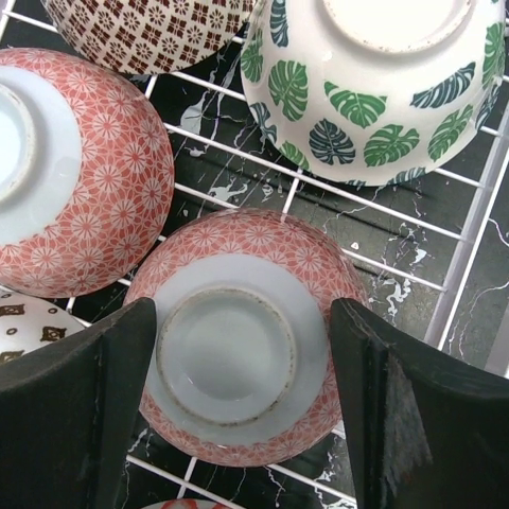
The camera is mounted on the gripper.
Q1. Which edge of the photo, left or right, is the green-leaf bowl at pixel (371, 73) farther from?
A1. left

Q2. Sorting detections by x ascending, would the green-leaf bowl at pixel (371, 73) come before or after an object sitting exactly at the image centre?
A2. after

